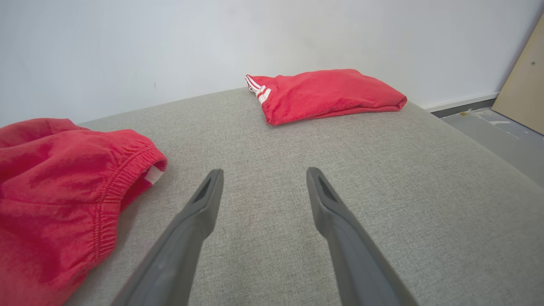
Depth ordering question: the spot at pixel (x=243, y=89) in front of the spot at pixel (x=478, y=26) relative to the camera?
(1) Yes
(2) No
(1)
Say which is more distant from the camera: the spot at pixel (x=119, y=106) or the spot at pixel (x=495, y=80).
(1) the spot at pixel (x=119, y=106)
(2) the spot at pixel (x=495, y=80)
(2)
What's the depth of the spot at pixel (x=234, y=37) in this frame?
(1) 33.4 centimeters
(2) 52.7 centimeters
(2)
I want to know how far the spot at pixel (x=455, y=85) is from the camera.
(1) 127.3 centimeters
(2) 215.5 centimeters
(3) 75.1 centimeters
(3)
